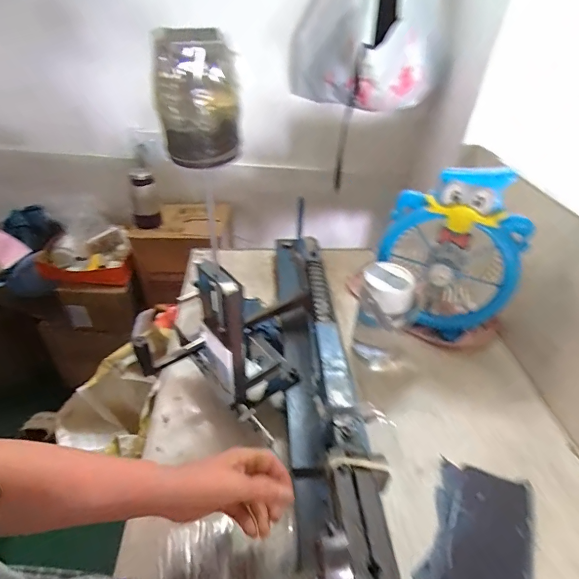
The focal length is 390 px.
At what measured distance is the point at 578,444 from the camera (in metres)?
0.54

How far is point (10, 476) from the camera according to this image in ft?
1.05

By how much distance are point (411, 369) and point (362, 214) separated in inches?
30.28

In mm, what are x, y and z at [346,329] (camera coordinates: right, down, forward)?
(105, 75, 721)

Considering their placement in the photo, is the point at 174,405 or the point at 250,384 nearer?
the point at 250,384

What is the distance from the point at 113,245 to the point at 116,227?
5.7 cm

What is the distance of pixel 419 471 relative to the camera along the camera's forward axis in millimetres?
528

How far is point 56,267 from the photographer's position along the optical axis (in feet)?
3.77

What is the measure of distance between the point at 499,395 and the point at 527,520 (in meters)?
0.20

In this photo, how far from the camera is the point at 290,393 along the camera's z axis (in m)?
0.56

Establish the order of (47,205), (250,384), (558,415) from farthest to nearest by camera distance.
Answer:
(47,205) → (558,415) → (250,384)

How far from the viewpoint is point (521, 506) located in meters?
0.47

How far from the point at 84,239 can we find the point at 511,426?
1.21m

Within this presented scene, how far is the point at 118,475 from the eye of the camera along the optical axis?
34.8cm

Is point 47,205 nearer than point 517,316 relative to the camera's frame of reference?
No

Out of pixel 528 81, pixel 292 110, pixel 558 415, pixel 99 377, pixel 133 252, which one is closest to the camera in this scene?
pixel 558 415

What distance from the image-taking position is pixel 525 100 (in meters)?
0.83

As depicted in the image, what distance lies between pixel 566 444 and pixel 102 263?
1.24 meters

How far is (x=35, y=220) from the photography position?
1.33 metres

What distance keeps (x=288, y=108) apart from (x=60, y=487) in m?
0.95

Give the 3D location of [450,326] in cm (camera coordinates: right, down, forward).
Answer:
(29.7, 6.9, 71.2)

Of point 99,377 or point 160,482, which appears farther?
point 99,377

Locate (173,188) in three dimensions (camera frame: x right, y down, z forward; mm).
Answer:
(-361, -315, 1208)
